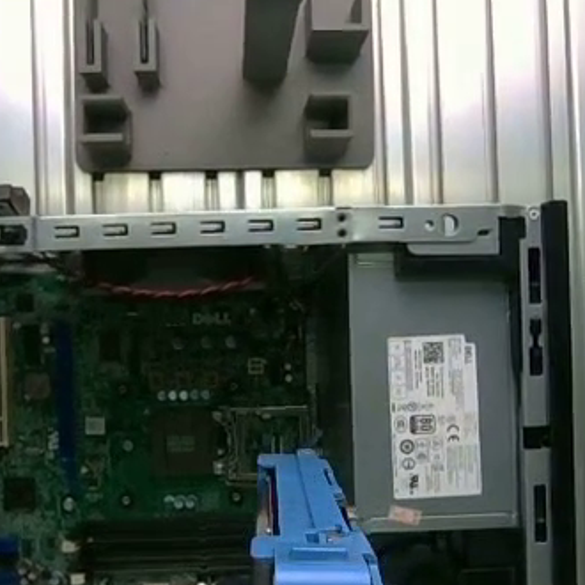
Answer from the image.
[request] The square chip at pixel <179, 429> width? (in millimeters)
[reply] around 41 mm
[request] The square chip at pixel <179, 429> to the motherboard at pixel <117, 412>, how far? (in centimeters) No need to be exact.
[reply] around 4 cm
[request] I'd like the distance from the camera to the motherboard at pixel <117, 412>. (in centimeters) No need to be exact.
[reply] around 47 cm
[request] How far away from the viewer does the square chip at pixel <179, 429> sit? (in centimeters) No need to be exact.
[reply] around 47 cm
